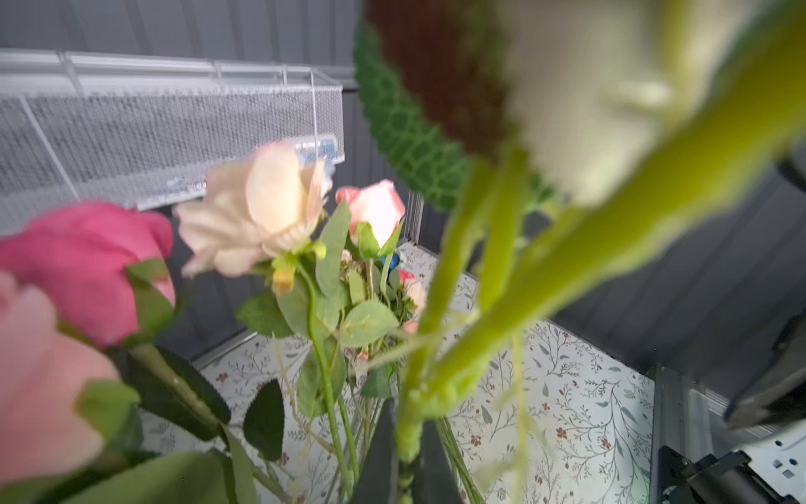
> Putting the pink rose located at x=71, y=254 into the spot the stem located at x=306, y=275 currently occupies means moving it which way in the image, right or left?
Right.
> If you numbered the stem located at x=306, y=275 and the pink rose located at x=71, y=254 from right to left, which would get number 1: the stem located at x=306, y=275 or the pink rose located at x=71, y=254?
The stem.
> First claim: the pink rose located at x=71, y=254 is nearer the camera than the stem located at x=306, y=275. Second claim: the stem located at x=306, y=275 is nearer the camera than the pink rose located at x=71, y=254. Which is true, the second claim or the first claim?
The first claim.
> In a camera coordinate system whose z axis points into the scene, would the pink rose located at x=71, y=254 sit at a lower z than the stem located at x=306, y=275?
Yes.
